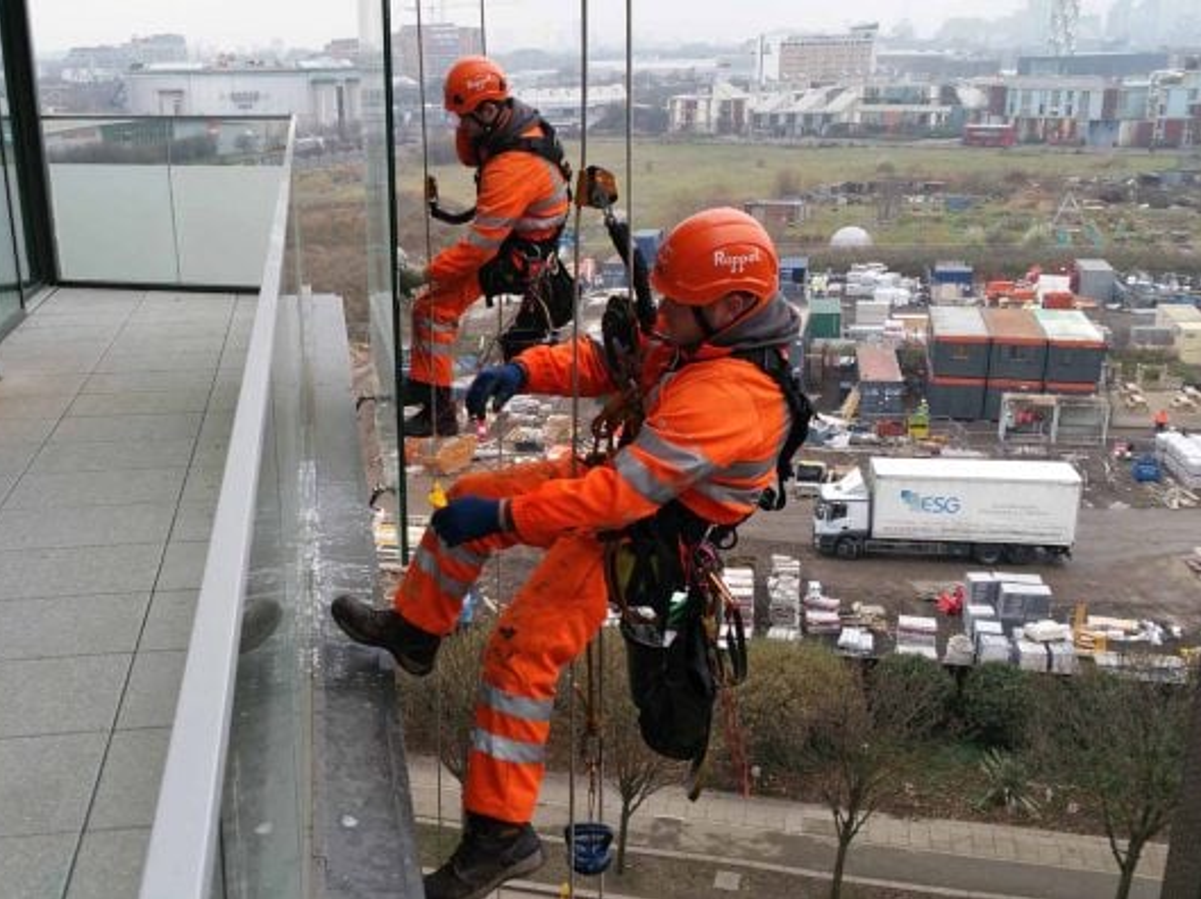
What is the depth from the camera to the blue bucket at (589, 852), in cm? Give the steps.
Opposite edges: (588, 821), (588, 876)
True size across the view: about 18.8 cm
Apparent size = 876 - 821 = 55 px
Focal length: about 1340 px
Depth = focal length * true size / apparent size = 1340 * 18.8 / 55 = 458.0 cm
